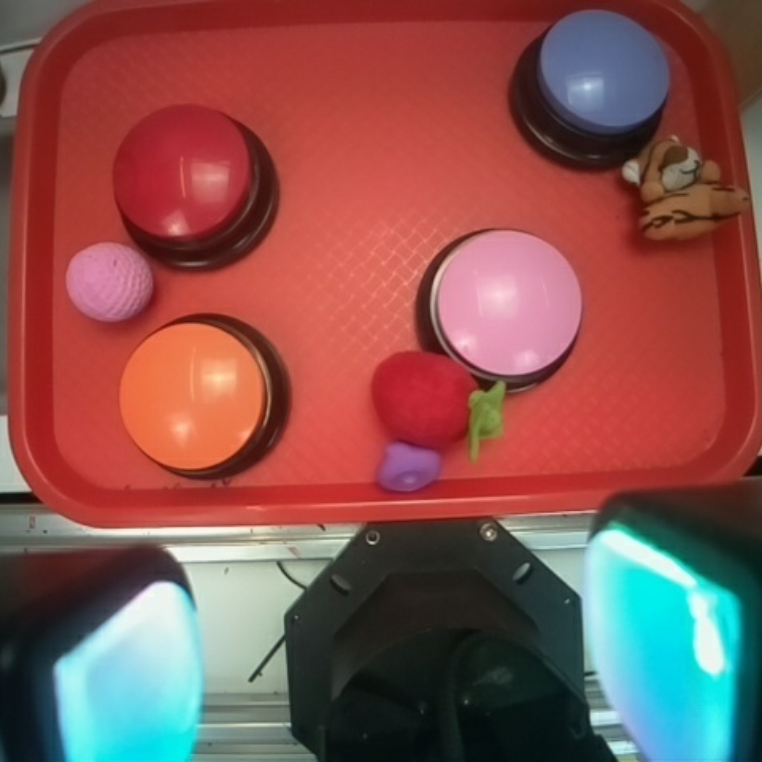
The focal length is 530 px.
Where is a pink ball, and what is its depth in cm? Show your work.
Position in the image: (111, 284)
Endpoints: (68, 296), (149, 269)
Span in pixels = √((149 - 68)² + (296 - 269)²) = 85 px
True span ≈ 4.1 cm
Depth = focal length · true span / span in pixels = 530 · 4.1 / 85 = 25.6 cm
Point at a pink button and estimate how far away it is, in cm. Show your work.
Position in the image: (508, 304)
Endpoints: (443, 257), (569, 352)
Span in pixels = √((569 - 443)² + (352 - 257)²) = 158 px
True span ≈ 7.6 cm
Depth = focal length · true span / span in pixels = 530 · 7.6 / 158 = 25.5 cm
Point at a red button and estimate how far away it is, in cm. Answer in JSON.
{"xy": [184, 173], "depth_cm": 24.7}
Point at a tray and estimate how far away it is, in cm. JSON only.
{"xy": [359, 81], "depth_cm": 28.9}
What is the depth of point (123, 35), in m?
0.286
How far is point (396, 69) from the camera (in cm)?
29.0
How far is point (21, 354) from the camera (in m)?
0.264
